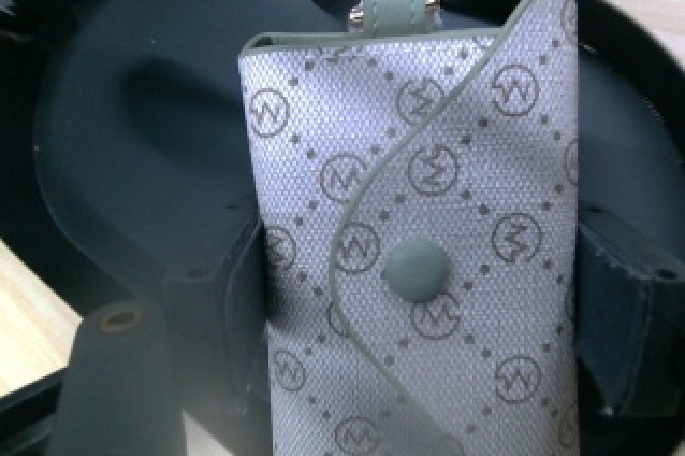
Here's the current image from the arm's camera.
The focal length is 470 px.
1. What width must the gripper clear to close on the green snap button at (415,272)?
[A] 2.2 cm
[B] 1.0 cm
[B] 1.0 cm
2. please estimate depth for the grey patterned key pouch at (413,121)
[A] 7.7 cm
[B] 4.7 cm
[C] 12.5 cm
[A] 7.7 cm
3. Work out how far the green snap button at (415,272) is from the camera's viewpoint.
[A] 3.7 cm
[B] 7.8 cm
[B] 7.8 cm
